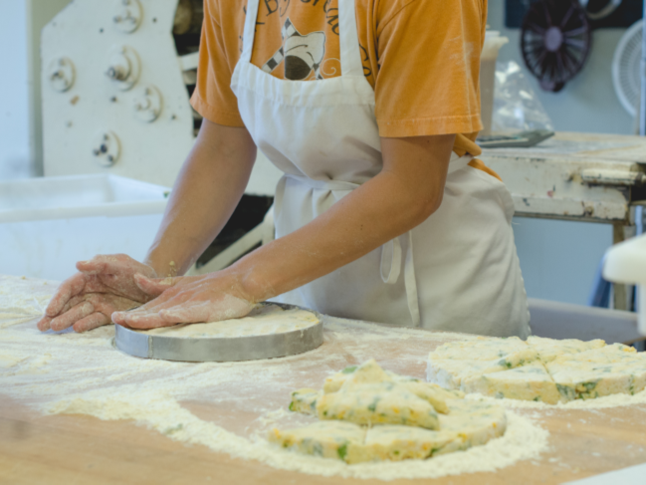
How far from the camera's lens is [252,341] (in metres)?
1.03

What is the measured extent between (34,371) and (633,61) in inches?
191

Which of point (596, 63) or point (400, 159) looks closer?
point (400, 159)

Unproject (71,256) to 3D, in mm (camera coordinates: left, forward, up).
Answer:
(818, 2294, -45)

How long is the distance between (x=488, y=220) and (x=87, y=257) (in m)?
1.43

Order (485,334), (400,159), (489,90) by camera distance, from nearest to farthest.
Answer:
(400,159) → (485,334) → (489,90)

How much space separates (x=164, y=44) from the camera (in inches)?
107

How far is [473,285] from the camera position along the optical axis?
4.60 ft

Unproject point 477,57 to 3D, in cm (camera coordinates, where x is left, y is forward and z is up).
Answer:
(-26, 118, 31)

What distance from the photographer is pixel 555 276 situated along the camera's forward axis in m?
5.41

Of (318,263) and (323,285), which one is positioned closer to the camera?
(318,263)

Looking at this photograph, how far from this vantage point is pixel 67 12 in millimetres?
2932

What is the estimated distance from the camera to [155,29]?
2.72 metres

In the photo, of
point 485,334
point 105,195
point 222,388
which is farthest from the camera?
point 105,195

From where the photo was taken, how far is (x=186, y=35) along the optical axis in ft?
8.88

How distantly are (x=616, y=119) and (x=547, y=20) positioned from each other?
2.88 ft

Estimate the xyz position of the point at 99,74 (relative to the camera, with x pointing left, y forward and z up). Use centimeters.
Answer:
(92, 291, 69)

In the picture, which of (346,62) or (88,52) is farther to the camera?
(88,52)

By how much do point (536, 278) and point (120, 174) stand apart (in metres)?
3.62

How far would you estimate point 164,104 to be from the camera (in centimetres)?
279

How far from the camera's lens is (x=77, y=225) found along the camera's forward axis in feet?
7.35

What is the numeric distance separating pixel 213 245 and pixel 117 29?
0.95 metres

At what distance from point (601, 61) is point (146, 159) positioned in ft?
11.9
